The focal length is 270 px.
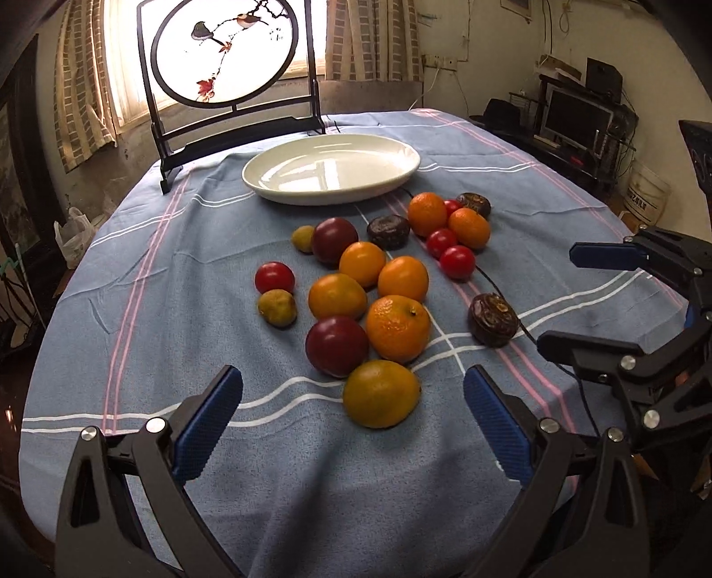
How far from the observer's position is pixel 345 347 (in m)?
0.15

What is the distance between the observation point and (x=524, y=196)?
342 mm

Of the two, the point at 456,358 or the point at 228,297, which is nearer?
the point at 456,358

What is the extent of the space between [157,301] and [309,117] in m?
0.49

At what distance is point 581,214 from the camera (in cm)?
30.3

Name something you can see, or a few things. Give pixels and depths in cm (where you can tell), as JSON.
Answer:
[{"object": "monitor", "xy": [574, 116]}, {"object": "empty white plate", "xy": [332, 169], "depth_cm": 38.6}, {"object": "blue tablecloth", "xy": [156, 320], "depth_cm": 20.4}]

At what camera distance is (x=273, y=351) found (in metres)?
0.18

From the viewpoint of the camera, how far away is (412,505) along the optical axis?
0.10 meters

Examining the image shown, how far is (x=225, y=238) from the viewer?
283 mm

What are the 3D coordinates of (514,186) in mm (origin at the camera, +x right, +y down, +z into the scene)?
(265, -174, 366)

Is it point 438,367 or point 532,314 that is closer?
point 438,367

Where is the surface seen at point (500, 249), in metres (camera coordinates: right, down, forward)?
(0.155, -0.045, 0.252)

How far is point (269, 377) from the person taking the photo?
0.17 meters

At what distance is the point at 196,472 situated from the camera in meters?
0.06

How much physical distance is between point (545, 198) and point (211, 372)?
0.48m

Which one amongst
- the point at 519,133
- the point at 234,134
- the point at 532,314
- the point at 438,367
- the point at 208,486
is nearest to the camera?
the point at 208,486

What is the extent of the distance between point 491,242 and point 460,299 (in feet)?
0.33

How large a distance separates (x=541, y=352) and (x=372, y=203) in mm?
262
